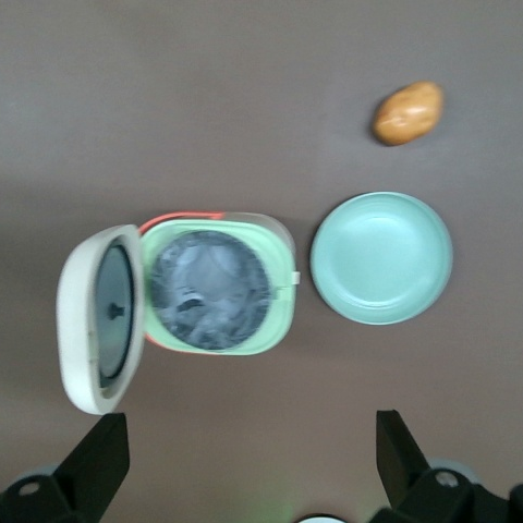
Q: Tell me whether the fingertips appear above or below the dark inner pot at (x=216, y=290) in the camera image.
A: below
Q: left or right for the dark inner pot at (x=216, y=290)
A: left
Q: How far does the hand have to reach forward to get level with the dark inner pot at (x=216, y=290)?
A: 31.5 centimetres
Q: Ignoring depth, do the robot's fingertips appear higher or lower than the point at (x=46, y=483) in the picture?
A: higher
